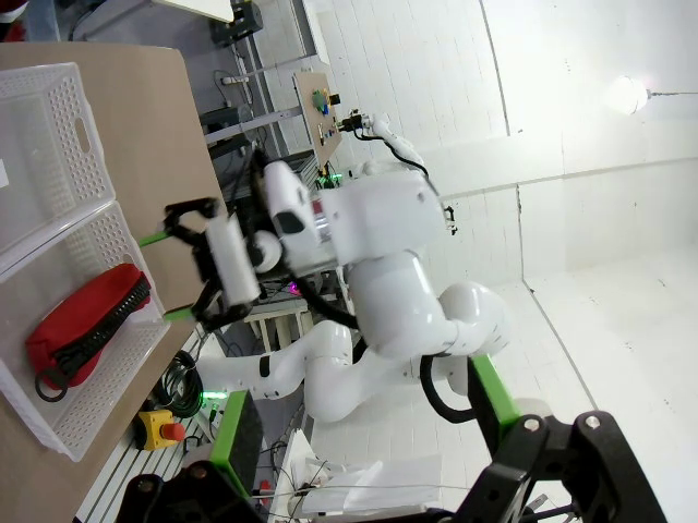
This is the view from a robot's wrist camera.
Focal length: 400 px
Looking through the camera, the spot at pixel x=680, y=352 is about 2340 millimeters away.
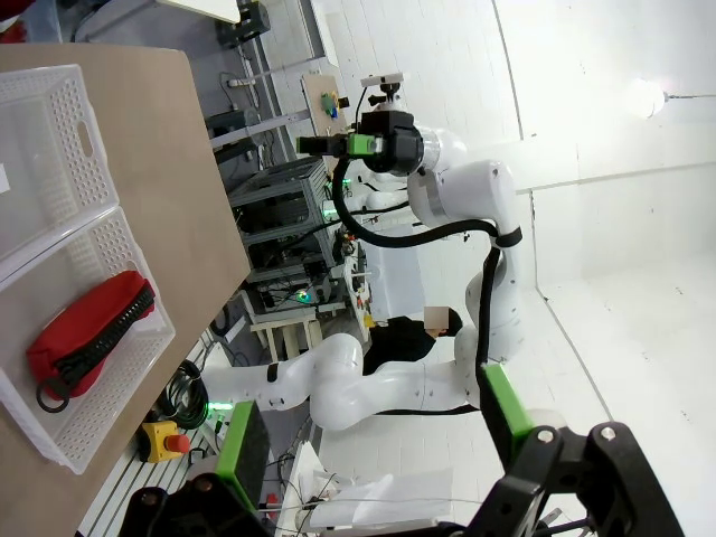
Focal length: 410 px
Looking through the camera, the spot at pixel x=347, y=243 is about 2809 millimeters away.
